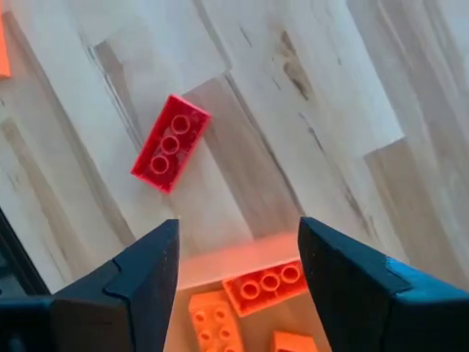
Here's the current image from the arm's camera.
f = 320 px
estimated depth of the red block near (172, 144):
9 in
